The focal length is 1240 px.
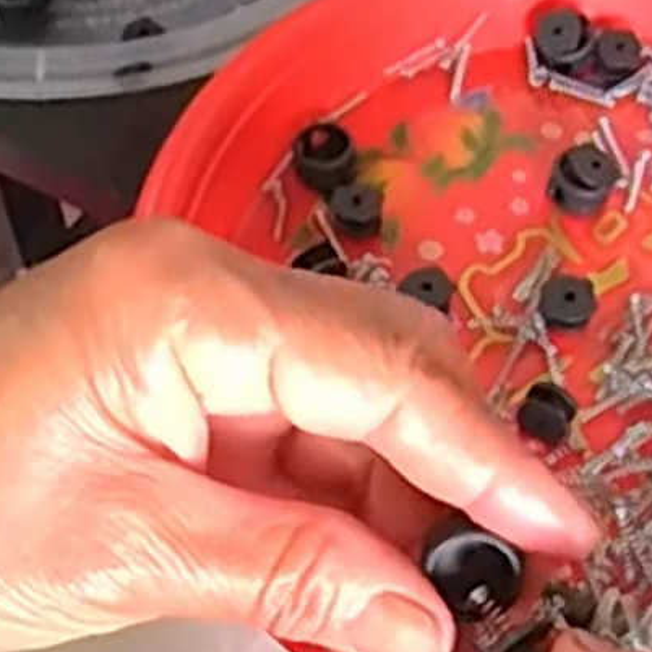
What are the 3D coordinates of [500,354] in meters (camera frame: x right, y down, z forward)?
(0.044, 0.007, 0.313)

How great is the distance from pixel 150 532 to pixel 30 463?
2.0 centimetres

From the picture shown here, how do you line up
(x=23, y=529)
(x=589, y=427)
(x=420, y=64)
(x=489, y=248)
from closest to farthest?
(x=23, y=529), (x=589, y=427), (x=489, y=248), (x=420, y=64)

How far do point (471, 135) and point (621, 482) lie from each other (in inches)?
4.58

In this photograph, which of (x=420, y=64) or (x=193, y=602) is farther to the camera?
(x=420, y=64)

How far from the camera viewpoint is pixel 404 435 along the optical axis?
190 mm

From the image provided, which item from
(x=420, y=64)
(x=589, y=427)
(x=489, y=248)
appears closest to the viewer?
(x=589, y=427)

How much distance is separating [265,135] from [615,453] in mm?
127

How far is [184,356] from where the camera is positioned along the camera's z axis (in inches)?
7.33

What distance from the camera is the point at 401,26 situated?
0.362 m

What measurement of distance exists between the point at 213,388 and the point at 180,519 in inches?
0.81

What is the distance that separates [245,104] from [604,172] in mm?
97

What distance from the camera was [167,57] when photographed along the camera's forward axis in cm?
35.3

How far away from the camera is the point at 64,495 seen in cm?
18.2

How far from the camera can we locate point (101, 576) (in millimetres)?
185

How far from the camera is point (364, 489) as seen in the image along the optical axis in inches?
8.75

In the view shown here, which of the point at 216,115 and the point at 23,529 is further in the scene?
the point at 216,115

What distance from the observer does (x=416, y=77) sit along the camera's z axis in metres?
0.367

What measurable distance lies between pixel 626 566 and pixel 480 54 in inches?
6.61

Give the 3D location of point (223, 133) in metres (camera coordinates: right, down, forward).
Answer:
(-0.027, -0.050, 0.327)

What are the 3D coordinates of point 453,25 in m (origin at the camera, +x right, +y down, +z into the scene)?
(0.037, -0.088, 0.366)

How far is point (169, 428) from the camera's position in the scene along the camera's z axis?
191mm

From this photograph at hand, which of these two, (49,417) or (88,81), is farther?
(88,81)
